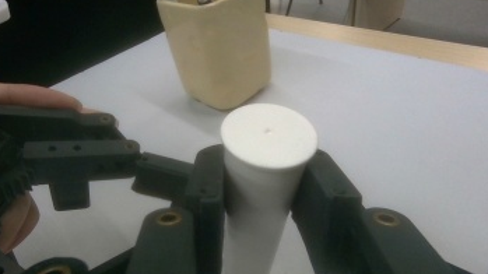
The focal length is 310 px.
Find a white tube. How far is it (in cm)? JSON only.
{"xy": [267, 134], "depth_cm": 8.0}
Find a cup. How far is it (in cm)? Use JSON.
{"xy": [216, 31], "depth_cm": 26.2}
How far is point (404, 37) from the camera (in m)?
0.430
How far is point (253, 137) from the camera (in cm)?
7.9
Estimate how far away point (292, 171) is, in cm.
7.5
